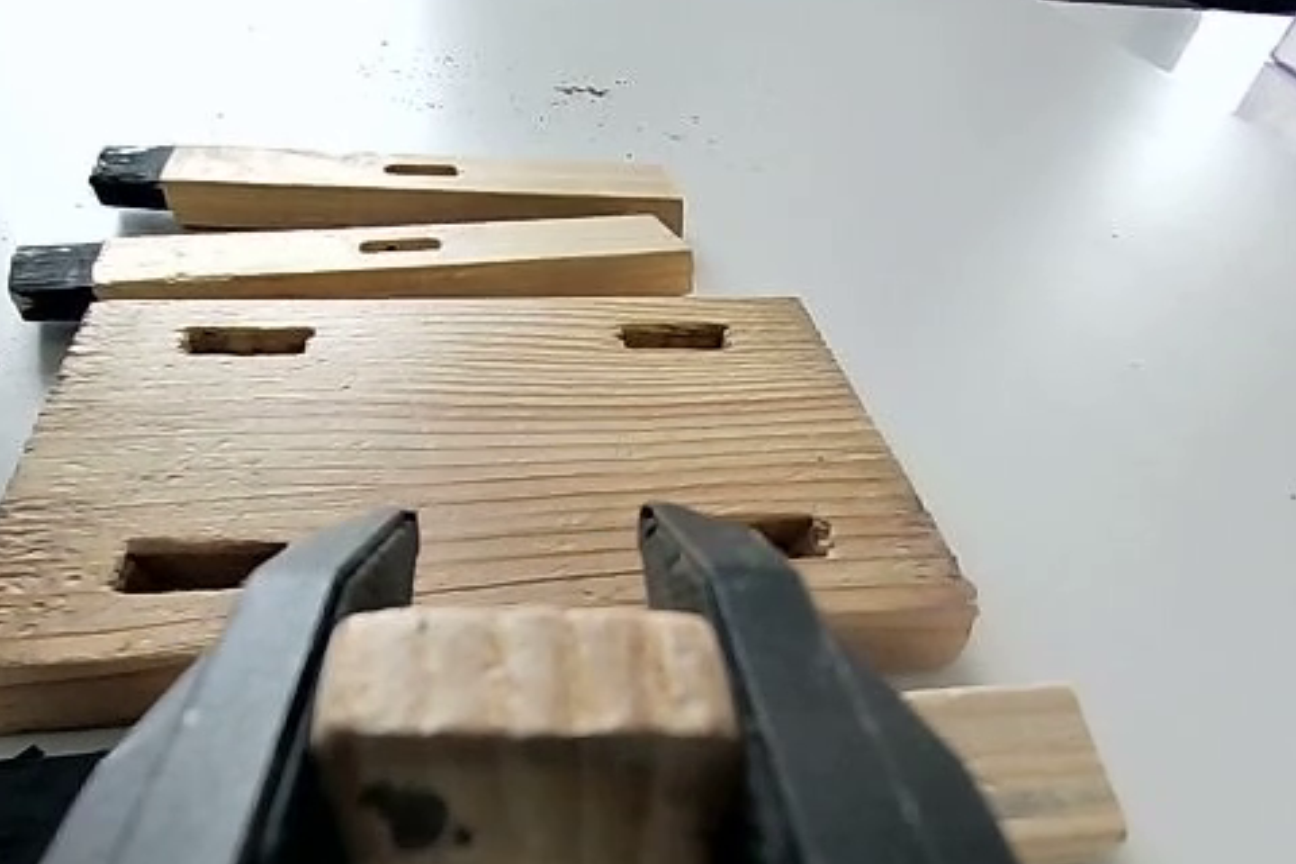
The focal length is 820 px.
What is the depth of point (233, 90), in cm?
39.4
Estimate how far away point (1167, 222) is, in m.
0.349
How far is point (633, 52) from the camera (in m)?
0.453
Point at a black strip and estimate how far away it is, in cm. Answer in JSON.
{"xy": [125, 179], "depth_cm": 29.4}
